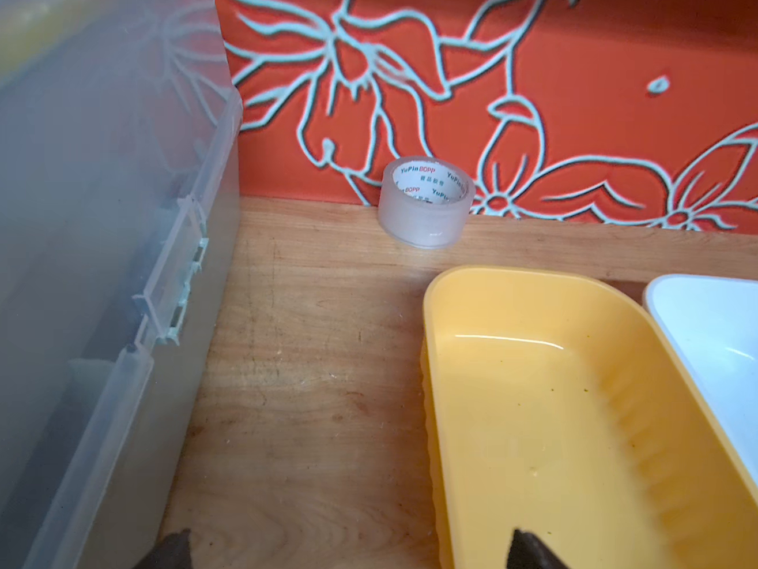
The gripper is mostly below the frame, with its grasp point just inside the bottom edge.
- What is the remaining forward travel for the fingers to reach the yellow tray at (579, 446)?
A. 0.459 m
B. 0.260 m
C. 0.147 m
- C.
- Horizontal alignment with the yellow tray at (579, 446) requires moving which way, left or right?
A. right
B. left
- A.
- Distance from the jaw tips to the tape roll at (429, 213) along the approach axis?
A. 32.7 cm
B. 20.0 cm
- A.
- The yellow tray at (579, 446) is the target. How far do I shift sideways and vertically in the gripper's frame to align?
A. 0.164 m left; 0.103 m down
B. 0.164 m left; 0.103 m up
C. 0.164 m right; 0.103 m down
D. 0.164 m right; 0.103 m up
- C.
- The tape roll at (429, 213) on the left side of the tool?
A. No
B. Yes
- A.
